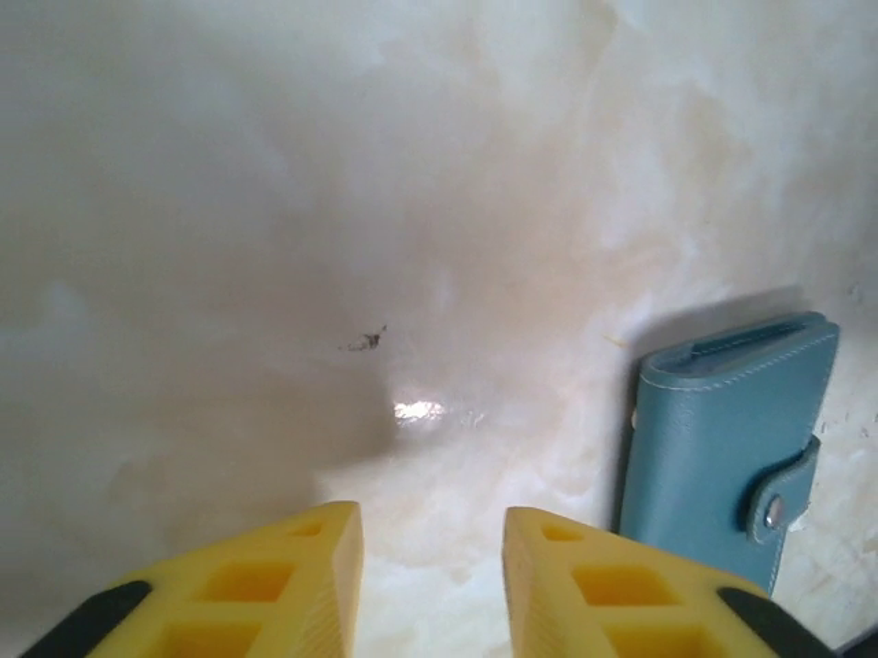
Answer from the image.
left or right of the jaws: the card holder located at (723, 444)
Right.
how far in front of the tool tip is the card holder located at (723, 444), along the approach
42mm more.
